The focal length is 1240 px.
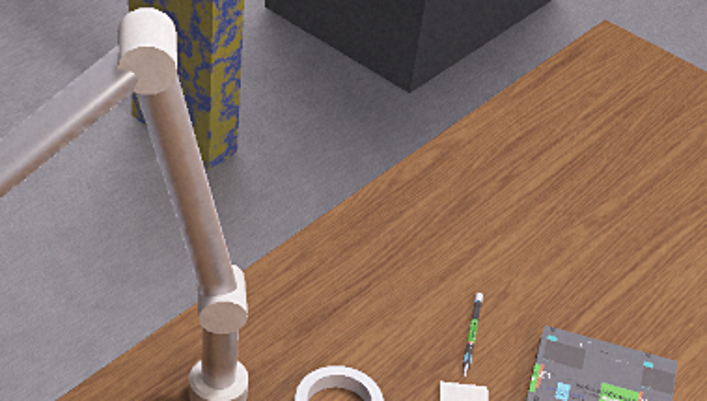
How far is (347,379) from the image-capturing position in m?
1.453

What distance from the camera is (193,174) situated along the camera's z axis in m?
1.179

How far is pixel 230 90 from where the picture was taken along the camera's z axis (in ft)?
8.950

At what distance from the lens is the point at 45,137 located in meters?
1.058

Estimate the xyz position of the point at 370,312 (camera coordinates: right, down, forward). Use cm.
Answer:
(2.1, 14.1, 156.1)

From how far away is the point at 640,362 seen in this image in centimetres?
151.8

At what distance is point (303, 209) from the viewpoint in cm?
276.0

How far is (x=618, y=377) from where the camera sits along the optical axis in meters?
1.496

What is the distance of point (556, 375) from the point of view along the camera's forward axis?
4.882ft

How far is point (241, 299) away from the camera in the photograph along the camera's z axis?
130.5 cm
